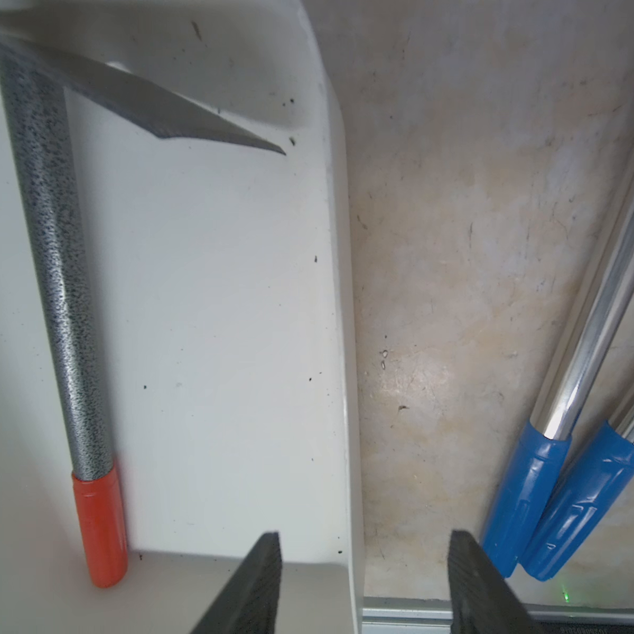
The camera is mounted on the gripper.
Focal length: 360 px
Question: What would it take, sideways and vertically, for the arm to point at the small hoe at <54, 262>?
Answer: Left by 15.5 cm, up by 3.9 cm

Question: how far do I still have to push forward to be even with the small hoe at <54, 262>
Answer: Approximately 10.5 cm

